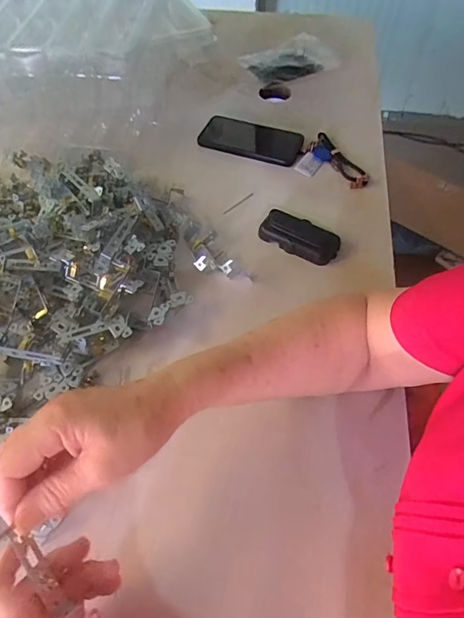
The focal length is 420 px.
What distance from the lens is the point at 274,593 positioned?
36.3cm

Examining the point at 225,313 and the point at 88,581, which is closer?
the point at 88,581

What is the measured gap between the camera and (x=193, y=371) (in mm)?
327

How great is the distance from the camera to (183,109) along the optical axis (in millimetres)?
709

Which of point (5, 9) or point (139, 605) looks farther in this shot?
point (5, 9)

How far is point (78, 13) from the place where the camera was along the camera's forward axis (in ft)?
2.019

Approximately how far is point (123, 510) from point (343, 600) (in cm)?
20.6

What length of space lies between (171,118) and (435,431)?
612mm

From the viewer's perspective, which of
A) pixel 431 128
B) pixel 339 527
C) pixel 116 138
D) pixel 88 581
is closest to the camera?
pixel 88 581

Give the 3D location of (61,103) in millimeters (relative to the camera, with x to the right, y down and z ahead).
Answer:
(-257, -310, 632)

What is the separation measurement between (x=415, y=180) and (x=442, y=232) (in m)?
0.226

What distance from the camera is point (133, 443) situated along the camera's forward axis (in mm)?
292

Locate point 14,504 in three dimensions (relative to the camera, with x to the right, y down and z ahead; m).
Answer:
(-0.144, 0.130, 0.279)

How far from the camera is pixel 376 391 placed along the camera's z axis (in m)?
0.448

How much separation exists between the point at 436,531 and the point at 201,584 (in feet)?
0.681

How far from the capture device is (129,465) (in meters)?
0.291

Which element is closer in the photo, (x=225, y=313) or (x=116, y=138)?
(x=225, y=313)

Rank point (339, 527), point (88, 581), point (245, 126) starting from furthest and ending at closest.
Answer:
point (245, 126), point (339, 527), point (88, 581)

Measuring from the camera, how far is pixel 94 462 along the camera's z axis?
0.919 ft

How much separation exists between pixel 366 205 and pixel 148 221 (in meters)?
0.319

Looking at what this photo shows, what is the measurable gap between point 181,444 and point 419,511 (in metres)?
0.223

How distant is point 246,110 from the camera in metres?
0.766

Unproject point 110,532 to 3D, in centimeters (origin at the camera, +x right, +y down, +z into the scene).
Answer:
(-10.8, 19.9, 37.4)
